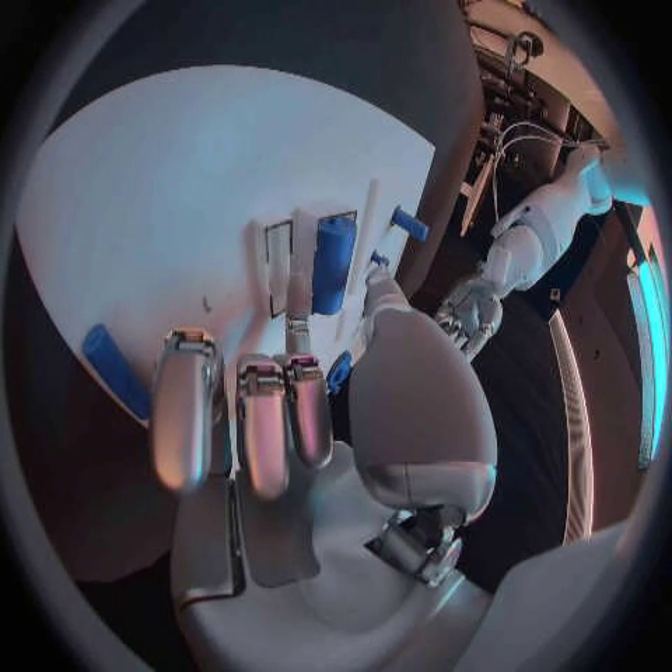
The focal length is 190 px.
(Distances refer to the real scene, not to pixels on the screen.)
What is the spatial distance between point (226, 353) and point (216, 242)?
0.225 feet

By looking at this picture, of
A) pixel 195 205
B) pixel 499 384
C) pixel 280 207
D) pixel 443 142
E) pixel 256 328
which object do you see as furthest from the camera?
pixel 499 384

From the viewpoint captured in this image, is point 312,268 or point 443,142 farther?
point 443,142

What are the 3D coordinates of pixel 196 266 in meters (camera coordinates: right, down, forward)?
(-0.071, -0.028, 0.083)

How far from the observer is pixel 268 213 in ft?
0.325

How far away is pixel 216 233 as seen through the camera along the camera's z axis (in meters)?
0.082

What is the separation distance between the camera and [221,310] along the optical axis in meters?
0.109

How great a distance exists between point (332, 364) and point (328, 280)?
7.95 inches

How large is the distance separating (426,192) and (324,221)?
10.37 inches

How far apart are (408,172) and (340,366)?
25.5cm

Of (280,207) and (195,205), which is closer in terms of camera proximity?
(195,205)

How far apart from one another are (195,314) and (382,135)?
183 millimetres

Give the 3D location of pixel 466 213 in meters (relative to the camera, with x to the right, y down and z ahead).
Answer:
(1.097, -0.781, 1.180)

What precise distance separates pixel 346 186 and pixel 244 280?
96 millimetres

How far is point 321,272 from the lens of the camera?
0.448 feet

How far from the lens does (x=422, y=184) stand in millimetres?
230

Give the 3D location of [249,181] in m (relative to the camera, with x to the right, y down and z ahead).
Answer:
(-0.042, -0.064, 0.081)

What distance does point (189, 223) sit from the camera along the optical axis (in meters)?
0.069

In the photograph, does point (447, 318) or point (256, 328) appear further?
point (447, 318)

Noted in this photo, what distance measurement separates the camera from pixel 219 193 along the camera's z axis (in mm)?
73

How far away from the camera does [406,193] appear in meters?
0.208

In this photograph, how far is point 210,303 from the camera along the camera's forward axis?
10.0cm

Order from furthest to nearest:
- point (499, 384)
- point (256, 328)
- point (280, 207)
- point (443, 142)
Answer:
point (499, 384), point (443, 142), point (256, 328), point (280, 207)
